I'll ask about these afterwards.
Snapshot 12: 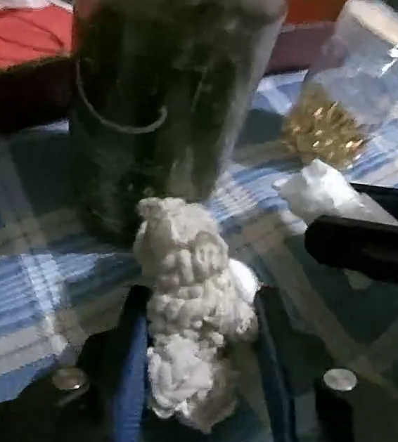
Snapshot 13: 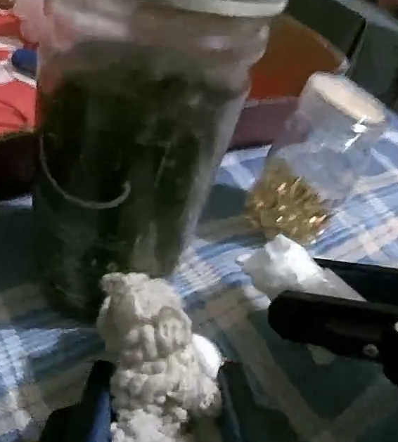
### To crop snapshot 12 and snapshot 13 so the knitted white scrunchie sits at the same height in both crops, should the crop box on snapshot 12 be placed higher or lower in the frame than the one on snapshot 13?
higher

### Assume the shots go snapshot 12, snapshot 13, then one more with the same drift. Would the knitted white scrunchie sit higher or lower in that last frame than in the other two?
lower

